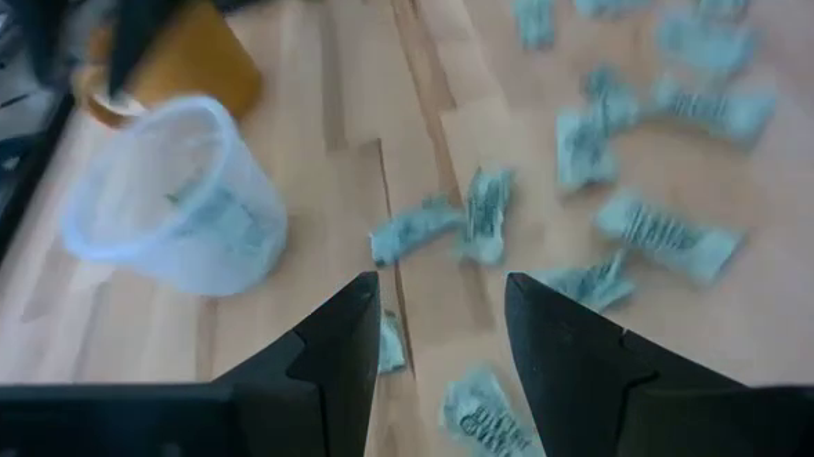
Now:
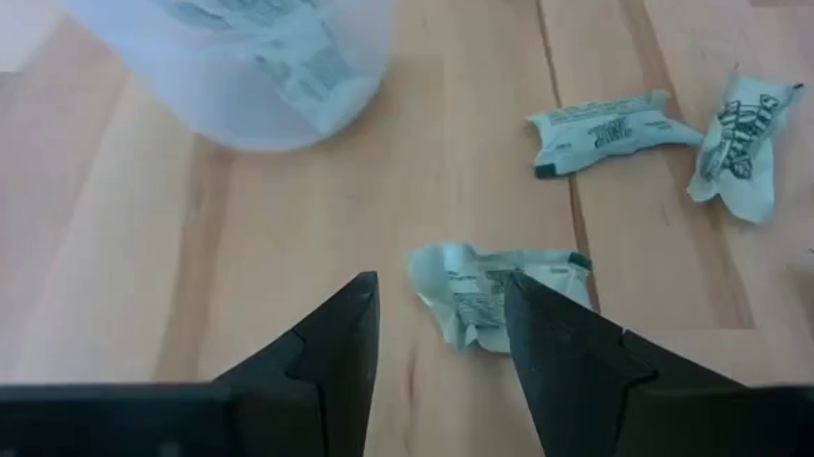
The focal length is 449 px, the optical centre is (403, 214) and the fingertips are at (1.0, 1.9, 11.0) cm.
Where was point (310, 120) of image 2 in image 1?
[252, 268]
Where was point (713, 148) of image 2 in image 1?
[468, 223]
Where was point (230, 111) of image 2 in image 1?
[209, 274]
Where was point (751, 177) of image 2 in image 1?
[493, 233]
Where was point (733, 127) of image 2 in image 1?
[476, 207]
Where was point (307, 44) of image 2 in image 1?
[240, 225]
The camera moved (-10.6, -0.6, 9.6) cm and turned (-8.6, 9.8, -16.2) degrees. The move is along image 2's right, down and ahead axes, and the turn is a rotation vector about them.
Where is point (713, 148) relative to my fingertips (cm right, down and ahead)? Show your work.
Same point in image 1: (468, 223)
Lens distortion: small
With the camera's turn undone = (468, 223) rotated by (8.6, -9.8, 16.2) degrees = (396, 163)
Disparity in x = 396 - 713 = -317 px
Pixels from centre = 396 - 403 = -7 px
Depth = (focal length · move right - pixels from centre · move ahead) / disparity = (449 · (-10.6) - (-7) · 9.6) / (-317) = (-4759.4 - (-67.2)) / (-317) = -4692.2 / (-317) = 14.8 cm
Right of the camera ≈ 10.4 cm
Down from the camera ≈ -2.2 cm
Offset = (right, down, depth) - fingertips = (10.4, -2.2, 14.8) - (1.0, 1.9, 11.0) = (9.4, -4.1, 3.8) cm
Between the fingers? no
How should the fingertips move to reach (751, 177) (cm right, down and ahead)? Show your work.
Same point in image 1: (493, 233)
Lens distortion: small
With the camera's turn undone = (493, 233) rotated by (8.6, -9.8, 16.2) degrees = (417, 180)
Disparity in x = 417 - 751 = -334 px
Pixels from centre = 417 - 403 = 14 px
Depth = (focal length · move right - pixels from centre · move ahead) / disparity = (449 · (-10.6) - 14 · 9.6) / (-334) = (-4759.4 - 134.4) / (-334) = -4893.8 / (-334) = 14.7 cm
Right of the camera ≈ 11.6 cm
Down from the camera ≈ -1.2 cm
Offset = (right, down, depth) - fingertips = (11.6, -1.2, 14.7) - (1.0, 1.9, 11.0) = (10.6, -3.1, 3.7) cm
Between the fingers? no
